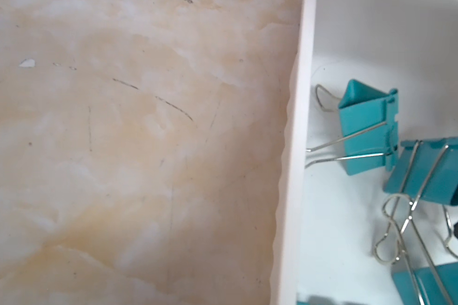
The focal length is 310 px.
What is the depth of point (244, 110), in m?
0.188
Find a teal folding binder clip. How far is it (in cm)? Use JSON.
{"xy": [440, 166], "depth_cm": 15.6}
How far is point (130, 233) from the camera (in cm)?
14.9
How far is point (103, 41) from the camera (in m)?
0.180
